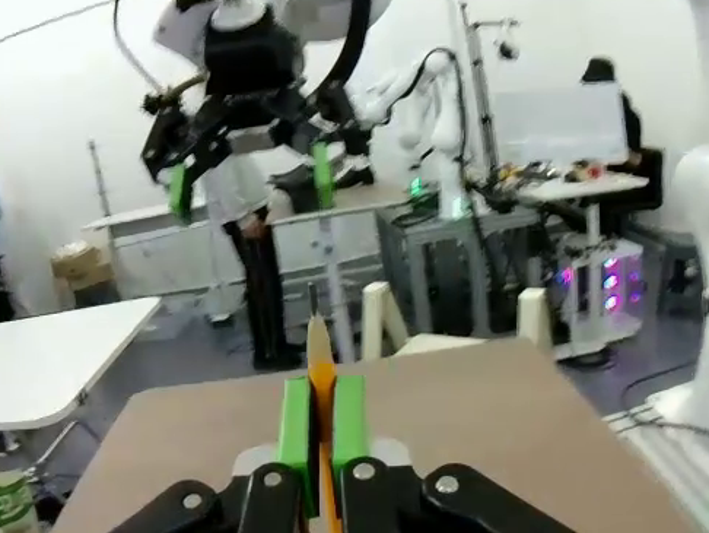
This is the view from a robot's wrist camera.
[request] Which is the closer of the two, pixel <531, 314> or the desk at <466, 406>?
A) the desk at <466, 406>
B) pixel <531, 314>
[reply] A)
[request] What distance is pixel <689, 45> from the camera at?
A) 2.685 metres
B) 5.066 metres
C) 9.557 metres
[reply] A)
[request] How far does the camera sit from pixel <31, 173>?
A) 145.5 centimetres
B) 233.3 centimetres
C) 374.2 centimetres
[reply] C)
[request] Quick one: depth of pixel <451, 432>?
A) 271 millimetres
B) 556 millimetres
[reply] B)
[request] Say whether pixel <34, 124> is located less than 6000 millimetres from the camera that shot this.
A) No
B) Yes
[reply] B)
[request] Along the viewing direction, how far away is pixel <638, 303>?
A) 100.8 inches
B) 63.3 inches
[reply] A)
